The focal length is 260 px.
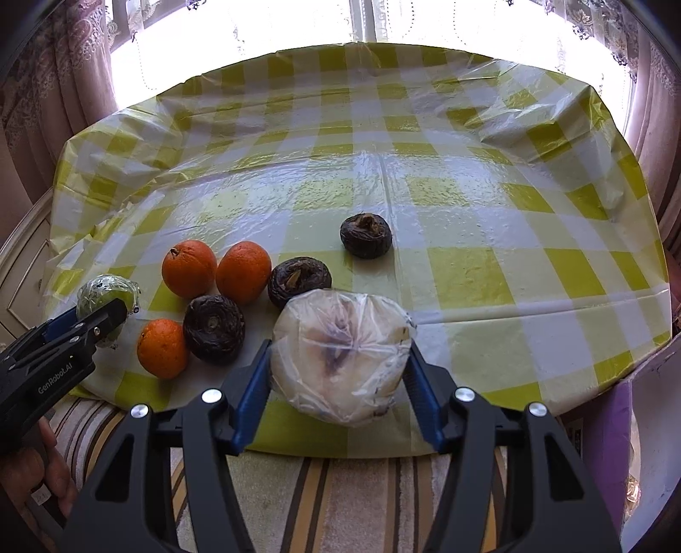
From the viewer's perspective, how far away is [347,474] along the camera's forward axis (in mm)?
102

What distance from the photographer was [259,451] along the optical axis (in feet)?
0.370

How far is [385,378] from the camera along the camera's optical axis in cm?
9.2

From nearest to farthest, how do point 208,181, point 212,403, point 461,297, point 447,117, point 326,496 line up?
point 212,403
point 326,496
point 461,297
point 208,181
point 447,117

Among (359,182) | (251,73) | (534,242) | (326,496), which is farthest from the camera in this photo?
(251,73)

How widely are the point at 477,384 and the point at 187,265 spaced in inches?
7.77

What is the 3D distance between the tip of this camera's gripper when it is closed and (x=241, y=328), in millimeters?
61

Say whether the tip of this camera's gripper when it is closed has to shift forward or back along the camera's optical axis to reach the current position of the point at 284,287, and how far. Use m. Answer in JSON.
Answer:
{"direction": "forward", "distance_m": 0.024}

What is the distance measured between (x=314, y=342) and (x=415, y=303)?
8.0cm

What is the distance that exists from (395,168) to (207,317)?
247 millimetres

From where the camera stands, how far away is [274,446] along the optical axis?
4.46 inches

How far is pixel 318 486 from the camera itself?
9.6 cm

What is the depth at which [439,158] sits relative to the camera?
29.1 cm

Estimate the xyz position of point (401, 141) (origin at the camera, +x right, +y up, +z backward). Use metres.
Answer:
(0.090, 0.202, -0.335)

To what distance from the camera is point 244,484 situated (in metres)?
0.094

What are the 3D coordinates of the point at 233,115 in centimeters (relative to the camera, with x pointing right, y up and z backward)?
(-22.1, 34.1, -43.4)

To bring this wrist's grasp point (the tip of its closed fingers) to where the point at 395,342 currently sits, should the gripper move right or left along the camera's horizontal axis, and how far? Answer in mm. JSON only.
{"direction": "right", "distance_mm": 21}

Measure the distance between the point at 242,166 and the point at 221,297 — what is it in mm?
260

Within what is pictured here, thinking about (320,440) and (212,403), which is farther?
(320,440)

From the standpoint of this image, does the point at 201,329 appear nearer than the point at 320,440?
No

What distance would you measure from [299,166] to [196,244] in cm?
18.3

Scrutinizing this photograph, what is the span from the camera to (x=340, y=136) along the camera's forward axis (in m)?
0.365

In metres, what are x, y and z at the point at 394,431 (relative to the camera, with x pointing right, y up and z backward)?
(0.027, -0.075, -0.113)

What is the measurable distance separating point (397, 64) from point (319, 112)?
0.722 ft

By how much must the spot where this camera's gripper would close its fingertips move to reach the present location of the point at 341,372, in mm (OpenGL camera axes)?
(0, 1, 33)

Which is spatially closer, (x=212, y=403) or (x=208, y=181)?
(x=212, y=403)

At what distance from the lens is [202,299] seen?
142mm
